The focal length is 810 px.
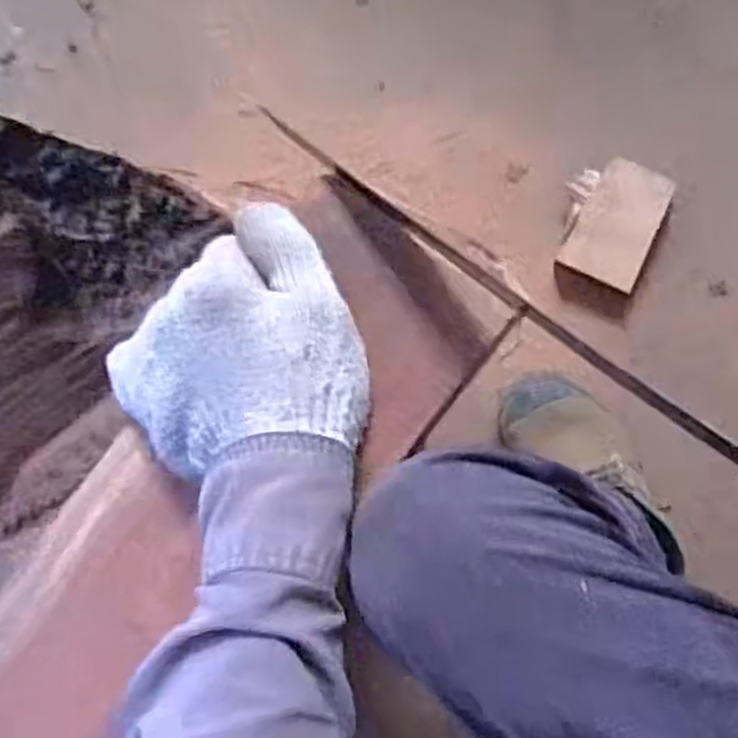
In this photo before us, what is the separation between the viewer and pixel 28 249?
50.9 cm

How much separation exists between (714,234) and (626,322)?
119 millimetres

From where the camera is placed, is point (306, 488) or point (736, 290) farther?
point (736, 290)

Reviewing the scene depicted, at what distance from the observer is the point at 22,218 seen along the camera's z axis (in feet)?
1.65

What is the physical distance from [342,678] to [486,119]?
2.091ft

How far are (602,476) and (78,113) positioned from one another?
63.0 cm

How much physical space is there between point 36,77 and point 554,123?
0.51 meters

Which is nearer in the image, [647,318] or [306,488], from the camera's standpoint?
[306,488]

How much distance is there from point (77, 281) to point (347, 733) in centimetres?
32.8

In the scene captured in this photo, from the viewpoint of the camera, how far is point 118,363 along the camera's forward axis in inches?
16.68

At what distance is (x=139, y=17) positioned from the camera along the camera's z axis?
922 millimetres

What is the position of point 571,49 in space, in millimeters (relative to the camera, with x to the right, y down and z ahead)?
(209, -313, 823)

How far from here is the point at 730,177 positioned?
0.75 m

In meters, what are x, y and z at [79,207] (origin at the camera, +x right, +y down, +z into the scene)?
(-0.159, -0.087, 0.516)

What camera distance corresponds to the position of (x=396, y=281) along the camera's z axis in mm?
416

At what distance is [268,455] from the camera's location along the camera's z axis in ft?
1.19

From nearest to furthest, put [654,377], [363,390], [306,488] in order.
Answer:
[306,488] < [363,390] < [654,377]

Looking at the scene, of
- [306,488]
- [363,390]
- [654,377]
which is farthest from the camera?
[654,377]

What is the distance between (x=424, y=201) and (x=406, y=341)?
0.43 m

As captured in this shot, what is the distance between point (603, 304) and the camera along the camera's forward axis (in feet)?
2.51

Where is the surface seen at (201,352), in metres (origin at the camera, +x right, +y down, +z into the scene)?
(-0.070, -0.004, 0.383)

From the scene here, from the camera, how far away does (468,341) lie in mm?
404
